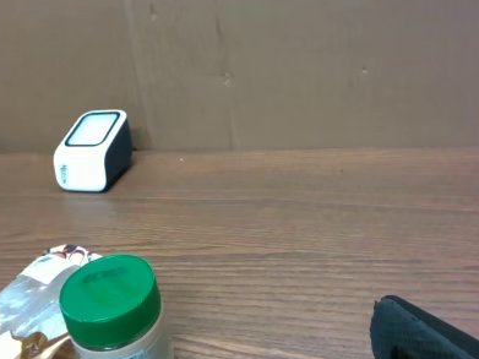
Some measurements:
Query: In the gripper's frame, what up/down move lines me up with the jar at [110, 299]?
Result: In the tool frame, the vertical correction needed to align with the jar at [110, 299] is 111 millimeters down.
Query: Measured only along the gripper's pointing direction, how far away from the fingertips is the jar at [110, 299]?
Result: Only counting the approach direction, the jar at [110, 299] is forward of the fingertip plane by 125 millimeters.
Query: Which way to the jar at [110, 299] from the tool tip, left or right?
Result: Aligning the TCP with the jar at [110, 299] requires a shift to the left.
